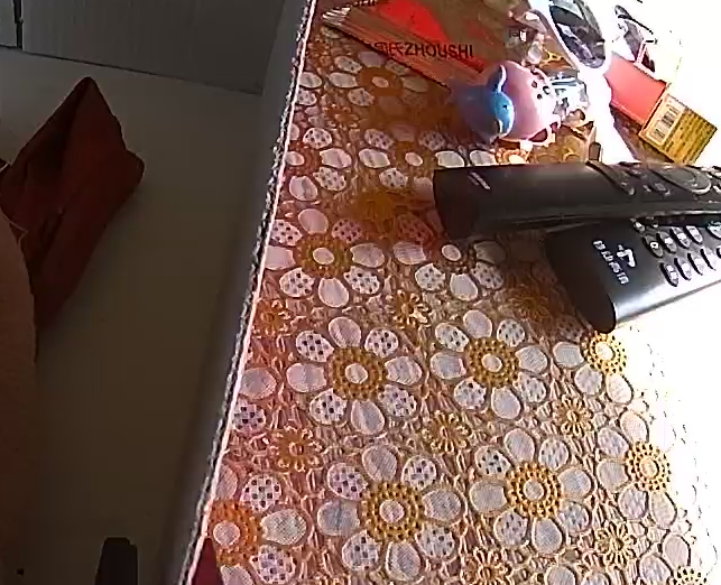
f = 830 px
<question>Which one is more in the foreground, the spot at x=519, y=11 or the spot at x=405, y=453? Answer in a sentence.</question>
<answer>Between the spot at x=519, y=11 and the spot at x=405, y=453, the one more in the foreground is the spot at x=405, y=453.</answer>
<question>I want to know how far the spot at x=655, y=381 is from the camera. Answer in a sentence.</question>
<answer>The scene depth at the spot at x=655, y=381 is 29.6 cm.</answer>
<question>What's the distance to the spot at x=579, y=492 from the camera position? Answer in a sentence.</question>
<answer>In camera coordinates, the spot at x=579, y=492 has a depth of 26.0 cm.</answer>
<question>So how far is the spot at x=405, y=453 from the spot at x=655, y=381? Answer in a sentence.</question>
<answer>The 3D distance between the spot at x=405, y=453 and the spot at x=655, y=381 comes to 10.8 cm.</answer>
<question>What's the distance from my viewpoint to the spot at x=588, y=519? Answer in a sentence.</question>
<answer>The estimated depth of the spot at x=588, y=519 from the camera is 25.5 cm.</answer>
